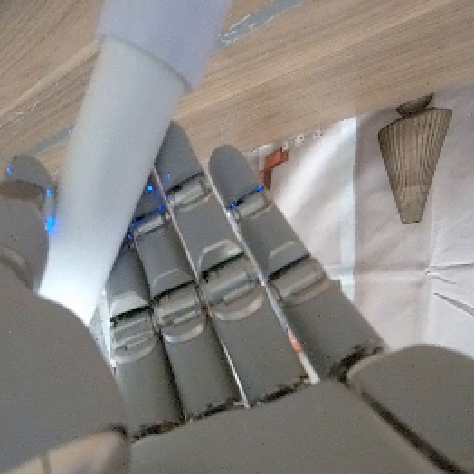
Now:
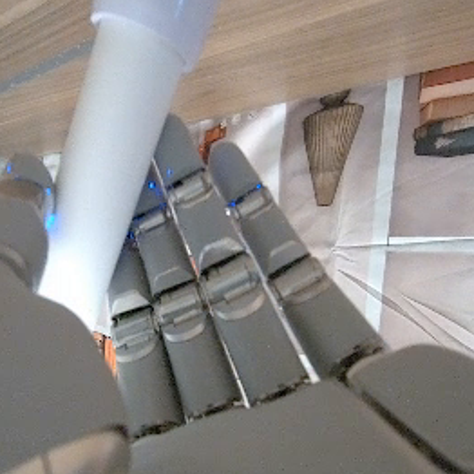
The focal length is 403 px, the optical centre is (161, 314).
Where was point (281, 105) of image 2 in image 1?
[351, 120]
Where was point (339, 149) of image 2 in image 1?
[424, 159]
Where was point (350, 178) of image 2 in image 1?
[441, 189]
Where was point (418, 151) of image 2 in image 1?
out of view
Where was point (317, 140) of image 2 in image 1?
[397, 152]
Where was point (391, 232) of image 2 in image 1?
out of view
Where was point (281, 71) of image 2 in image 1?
[351, 84]
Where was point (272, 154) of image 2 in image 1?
[343, 172]
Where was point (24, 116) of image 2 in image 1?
hidden
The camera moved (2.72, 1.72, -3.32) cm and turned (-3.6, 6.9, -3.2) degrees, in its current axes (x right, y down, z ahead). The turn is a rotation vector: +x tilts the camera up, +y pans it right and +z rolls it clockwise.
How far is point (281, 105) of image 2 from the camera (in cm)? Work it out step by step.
Same point in image 1: (351, 120)
Lens distortion: small, but non-square pixels can throw off triangulation
Estimated depth: about 57.8 cm
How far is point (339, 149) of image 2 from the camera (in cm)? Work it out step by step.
Same point in image 1: (424, 159)
Lens distortion: small, but non-square pixels can throw off triangulation
Estimated depth: about 53.1 cm
